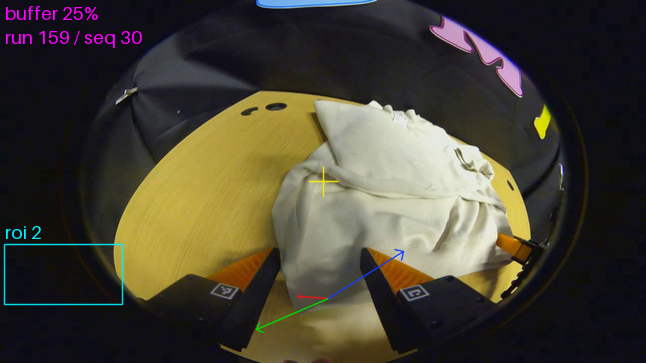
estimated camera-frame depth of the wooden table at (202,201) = 17.0 cm
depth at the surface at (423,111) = 33.9 cm
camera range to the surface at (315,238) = 15.3 cm
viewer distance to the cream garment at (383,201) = 19.0 cm
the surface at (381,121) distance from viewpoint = 28.4 cm
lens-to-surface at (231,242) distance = 14.5 cm
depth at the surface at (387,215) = 17.3 cm
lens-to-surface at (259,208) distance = 17.7 cm
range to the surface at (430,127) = 33.7 cm
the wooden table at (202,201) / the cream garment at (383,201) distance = 23.6 cm
